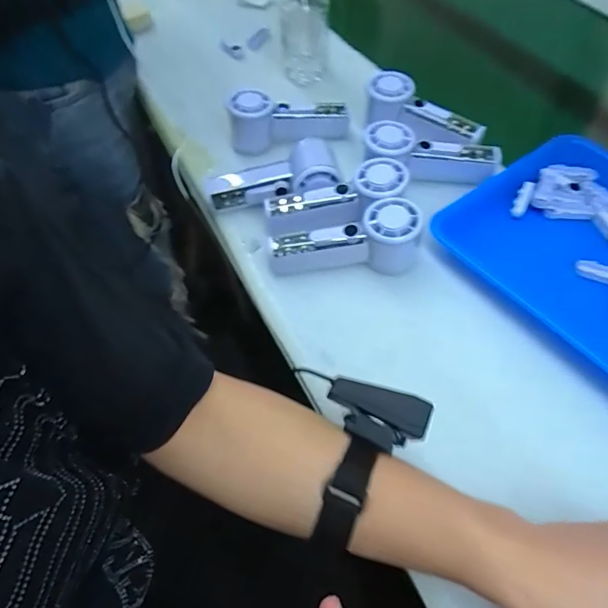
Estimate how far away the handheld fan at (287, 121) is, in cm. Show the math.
Opposite edges: (229, 121), (349, 121)
True span ≈ 15.3 cm
Span in the image = 349 − 229 = 120 px
Focal length ≈ 430 px
Depth = focal length × true span ÷ span in the image = 430 × 15.3 ÷ 120 = 54.8 cm
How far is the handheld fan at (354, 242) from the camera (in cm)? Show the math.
Opposite edges: (269, 239), (420, 238)
True span ≈ 15.4 cm
Span in the image = √((420 − 269)² + (239 − 238)²) = 151 px
Depth = focal length × true span ÷ span in the image = 430 × 15.4 ÷ 151 = 43.9 cm
